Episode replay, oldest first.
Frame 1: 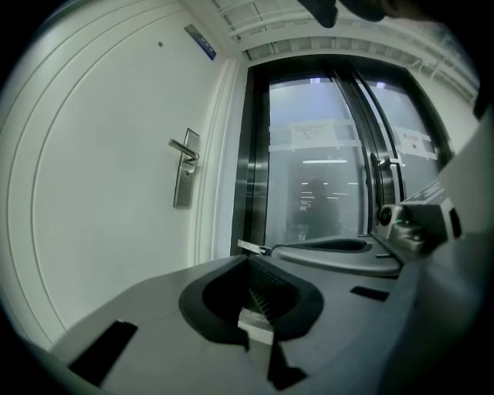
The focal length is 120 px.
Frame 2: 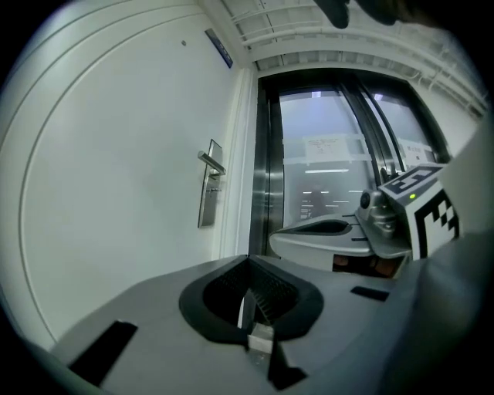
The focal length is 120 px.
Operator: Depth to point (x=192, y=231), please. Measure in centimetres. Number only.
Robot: 33.5
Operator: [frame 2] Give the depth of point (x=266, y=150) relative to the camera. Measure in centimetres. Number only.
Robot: 76.4
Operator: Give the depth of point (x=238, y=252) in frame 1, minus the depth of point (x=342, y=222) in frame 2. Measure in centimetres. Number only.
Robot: 56.7
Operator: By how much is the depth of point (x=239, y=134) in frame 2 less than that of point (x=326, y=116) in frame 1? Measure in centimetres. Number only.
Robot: 11.5
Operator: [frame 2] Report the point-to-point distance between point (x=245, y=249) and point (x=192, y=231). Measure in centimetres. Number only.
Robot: 38.2
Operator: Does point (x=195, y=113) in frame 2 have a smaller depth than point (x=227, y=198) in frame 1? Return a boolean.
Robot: true
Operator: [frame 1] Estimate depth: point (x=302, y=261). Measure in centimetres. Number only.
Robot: 7.0
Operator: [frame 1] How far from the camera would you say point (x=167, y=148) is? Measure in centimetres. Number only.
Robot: 34.8
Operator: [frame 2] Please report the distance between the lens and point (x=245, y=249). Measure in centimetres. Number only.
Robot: 62.7
